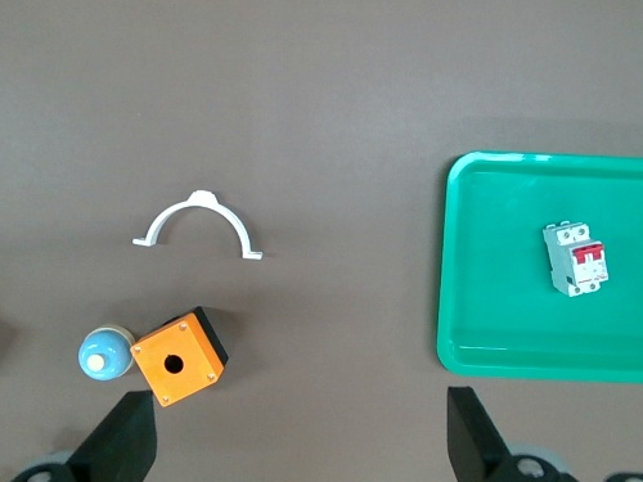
(1) How far into the scene is the green tray at 498,291, counting from the camera, in m?
Solution: About 0.600 meters from the camera.
(2) how far away is the spot at 202,239 from the camera in this shot
Answer in m.
Solution: Roughly 0.604 meters.
(3) Work out how far the spot at 97,396 is from the green tray at 498,291. Answer in m.
Solution: Somewhere around 0.514 meters.
(4) Camera-to-spot at 203,330 range, in m?
Solution: Maybe 0.588 meters.
(5) What distance is the spot at 97,396 from the camera at, in m?
Solution: Close to 0.636 meters.
(6) Compute the depth of the spot at 256,43 in camera coordinates. Answer in m.
Solution: It's 0.569 meters away.
(7) What is the depth value of the spot at 183,348, in m?
Solution: Approximately 0.557 meters.
